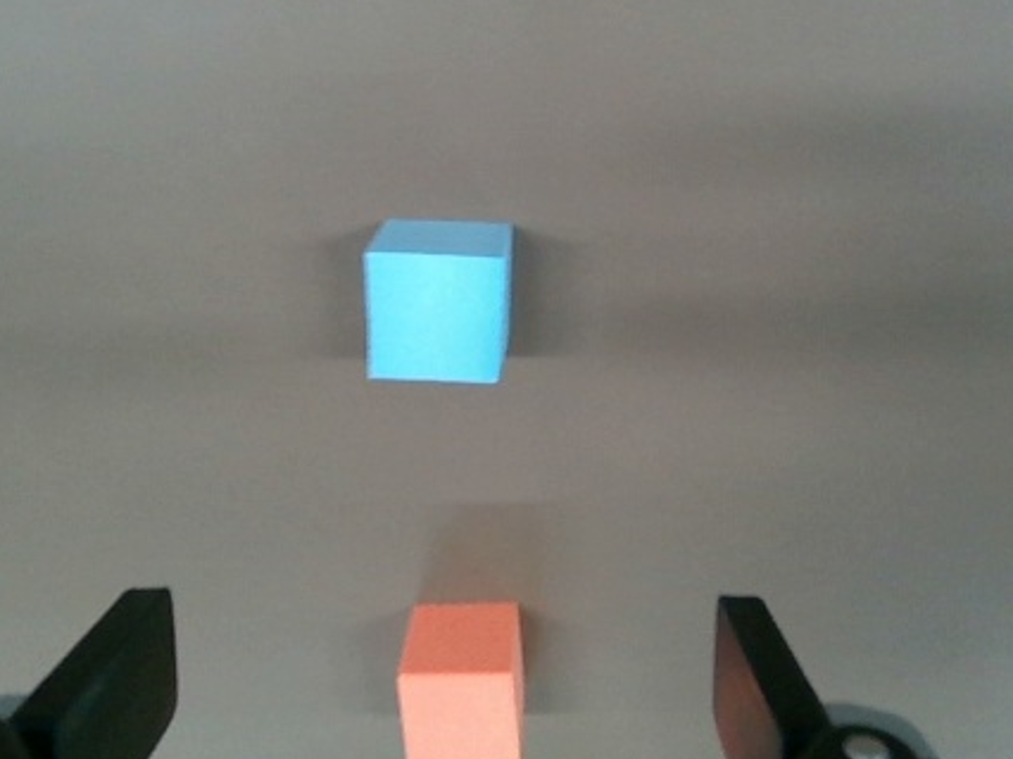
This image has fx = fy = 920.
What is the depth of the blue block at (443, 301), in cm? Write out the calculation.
Real span ≈ 6.3 cm
Opposite edges: (368, 299), (511, 303)
Apparent span = √((511 - 368)² + (303 - 299)²) = 143 px
Depth = focal length · real span / apparent span = 920 · 6.3 / 143 = 40.5 cm
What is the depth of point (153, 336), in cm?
48.3
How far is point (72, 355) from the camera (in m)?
0.487
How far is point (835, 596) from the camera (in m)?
0.519
